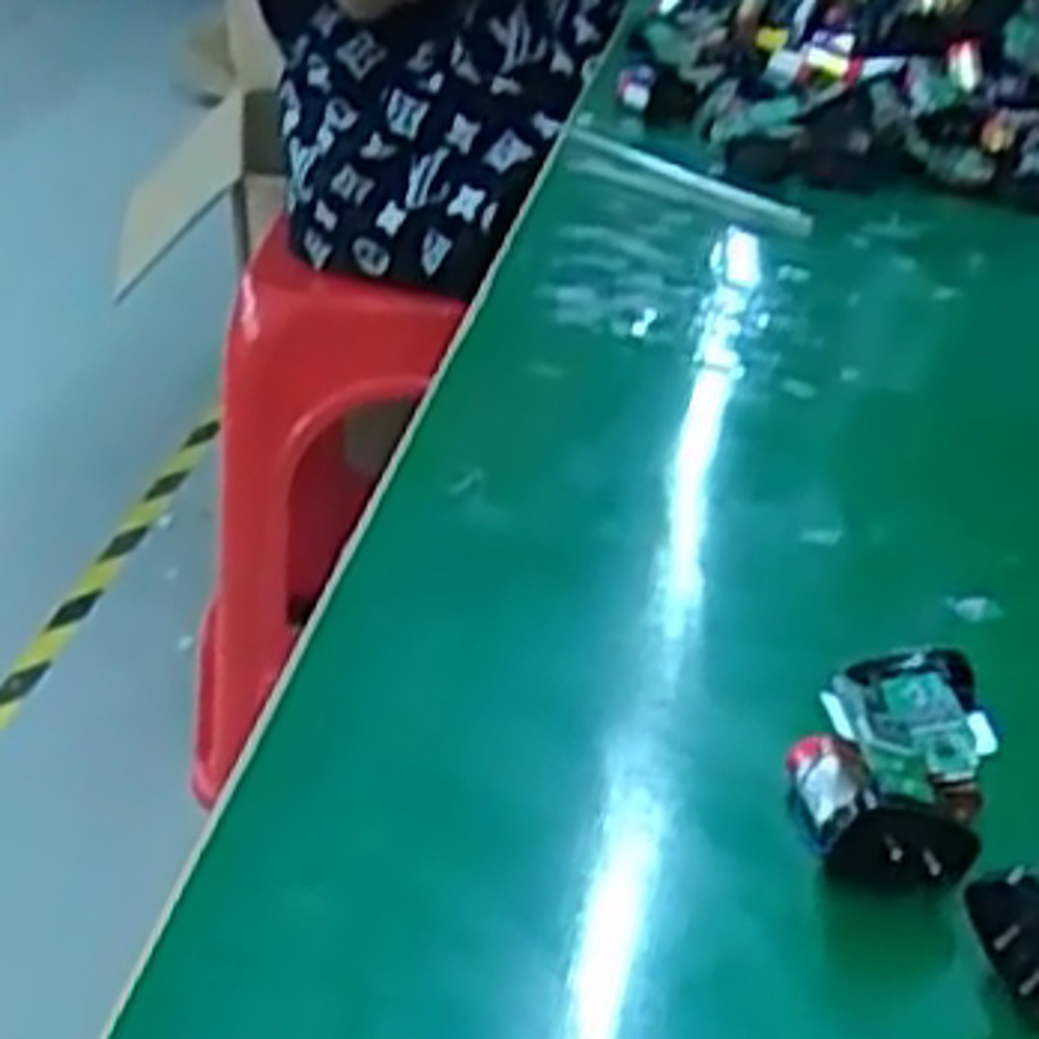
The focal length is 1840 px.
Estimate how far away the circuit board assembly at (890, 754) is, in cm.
42.9
